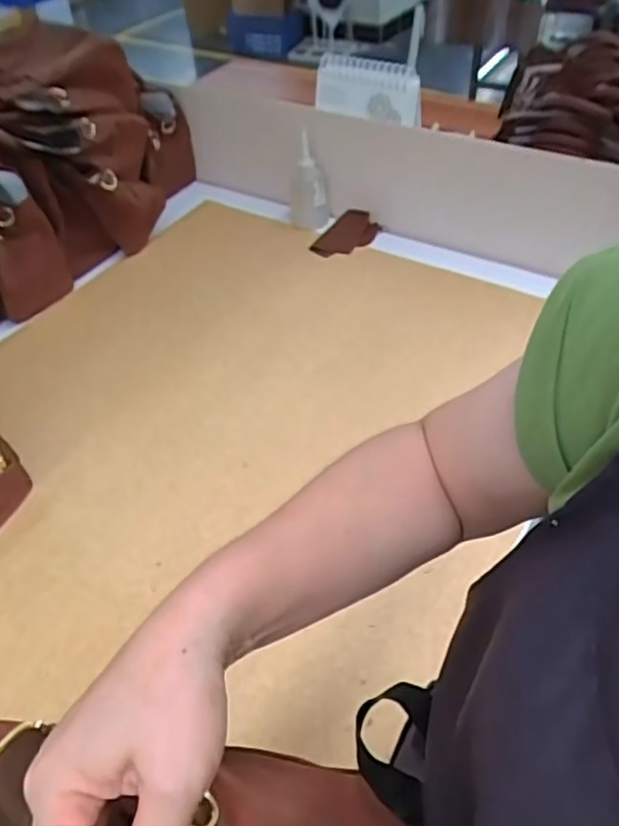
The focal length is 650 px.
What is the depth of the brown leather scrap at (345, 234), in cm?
109.4
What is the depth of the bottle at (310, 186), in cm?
108.9
